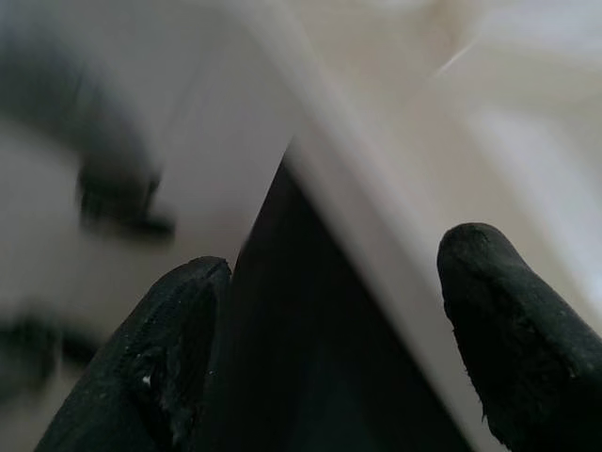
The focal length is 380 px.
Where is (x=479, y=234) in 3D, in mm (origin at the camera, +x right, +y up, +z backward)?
(41, -3, -86)

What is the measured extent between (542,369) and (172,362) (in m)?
0.061

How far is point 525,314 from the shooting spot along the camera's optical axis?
0.063 metres

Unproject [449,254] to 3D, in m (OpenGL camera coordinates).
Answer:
(0.035, -0.008, -0.090)

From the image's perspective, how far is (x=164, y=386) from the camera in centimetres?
6.3

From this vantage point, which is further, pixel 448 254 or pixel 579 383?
pixel 448 254

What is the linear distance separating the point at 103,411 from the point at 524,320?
6.8 centimetres

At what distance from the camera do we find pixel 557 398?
0.192 ft

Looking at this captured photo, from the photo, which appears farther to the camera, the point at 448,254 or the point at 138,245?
the point at 138,245

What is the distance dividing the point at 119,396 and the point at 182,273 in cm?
3.3

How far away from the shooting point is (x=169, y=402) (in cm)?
6.6

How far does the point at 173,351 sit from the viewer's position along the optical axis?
0.065m

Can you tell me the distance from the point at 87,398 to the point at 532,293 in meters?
0.075

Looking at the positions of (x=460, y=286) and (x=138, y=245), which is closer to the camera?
(x=460, y=286)

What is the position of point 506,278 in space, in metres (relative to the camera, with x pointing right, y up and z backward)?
(0.038, -0.011, -0.070)

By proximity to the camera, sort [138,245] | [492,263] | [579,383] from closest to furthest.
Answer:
[579,383]
[492,263]
[138,245]

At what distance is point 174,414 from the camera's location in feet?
0.222

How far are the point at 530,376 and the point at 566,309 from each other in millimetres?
13

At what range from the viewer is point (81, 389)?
60 mm

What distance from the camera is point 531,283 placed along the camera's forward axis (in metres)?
0.068

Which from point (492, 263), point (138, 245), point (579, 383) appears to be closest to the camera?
point (579, 383)

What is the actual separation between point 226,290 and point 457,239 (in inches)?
2.35

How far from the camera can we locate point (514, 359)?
6.7 centimetres
